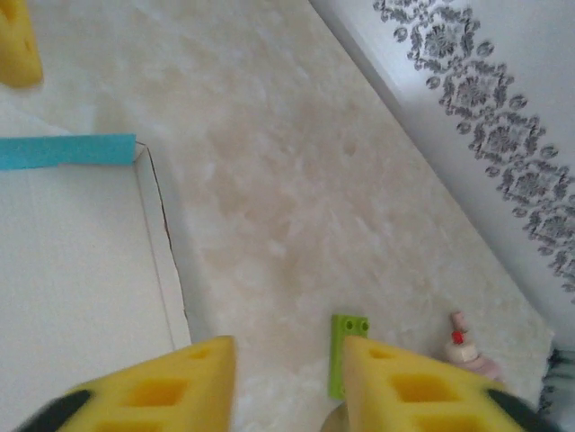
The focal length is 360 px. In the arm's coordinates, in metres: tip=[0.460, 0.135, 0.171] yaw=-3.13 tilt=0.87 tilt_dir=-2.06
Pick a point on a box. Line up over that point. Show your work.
Box: pixel (81, 262)
Where the gripper would land: (166, 336)
Gap right in the image ≈ -0.054 m
Gap up in the image ≈ 0.044 m
Image right, in the arm's axes = (cos(yaw), sin(yaw)) = (cos(-3.13), sin(-3.13)) = (-1.000, -0.012)
Image up, in the arm's axes = (-sin(yaw), cos(yaw)) = (0.012, -1.000)
Move = gap right × image right + gap up × image up = -0.054 × (-1.000, -0.012) + 0.044 × (0.012, -1.000) = (0.055, -0.043) m
Goal = tip + move = (0.460, 0.135) + (0.055, -0.043) = (0.515, 0.092) m
Length of the move = √(0.055² + (-0.043)²) = 0.070 m
Lined up before moving (within 0.02 m)? 0.070 ≥ 0.02, so no
